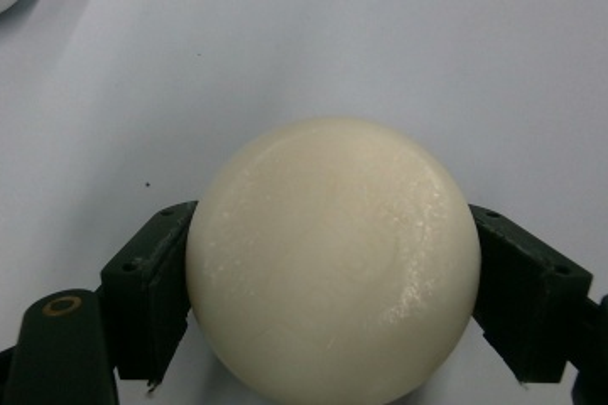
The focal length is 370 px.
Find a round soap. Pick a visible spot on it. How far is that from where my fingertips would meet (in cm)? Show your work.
Where the fingertips would meet: pixel (323, 227), depth ≈ 11.4 cm
Round soap: pixel (333, 259), depth ≈ 6.8 cm
Forward = object depth - fingertip depth = 6.8 - 11.4 = -4.6 cm
Right of the fingertips ≈ -0.2 cm
Down from the fingertips ≈ 0.3 cm
Total distance = sqrt(forward^2 + right^2 + down^2) = sqrt((-4.6)^2 + (-0.2)^2 + 0.3^2) = 4.6 cm
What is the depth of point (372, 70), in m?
0.121
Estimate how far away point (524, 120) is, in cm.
11.7
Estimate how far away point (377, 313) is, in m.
0.066
